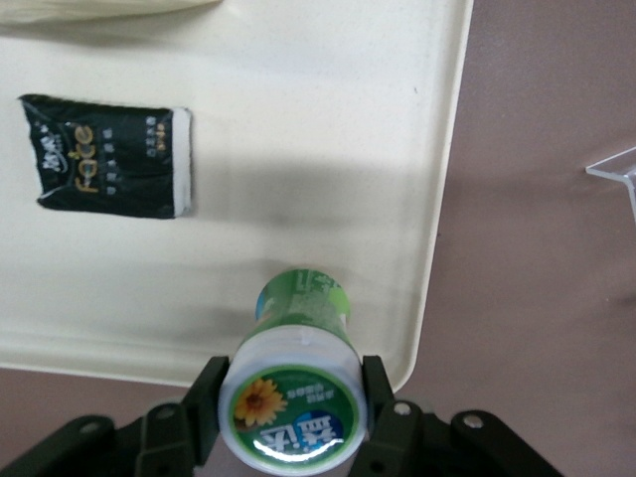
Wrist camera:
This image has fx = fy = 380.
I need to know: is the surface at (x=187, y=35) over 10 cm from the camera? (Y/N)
Y
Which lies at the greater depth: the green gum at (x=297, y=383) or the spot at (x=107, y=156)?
the spot at (x=107, y=156)
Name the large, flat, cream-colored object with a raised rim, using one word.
Tray
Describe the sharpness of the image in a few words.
Slightly soft and grainy
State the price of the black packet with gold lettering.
The photo doesn't show what the packet cost, so I can't tell.
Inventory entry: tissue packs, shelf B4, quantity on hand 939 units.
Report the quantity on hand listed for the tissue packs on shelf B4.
The quantity on hand is 939 units.
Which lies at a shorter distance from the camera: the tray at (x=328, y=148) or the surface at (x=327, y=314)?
the surface at (x=327, y=314)
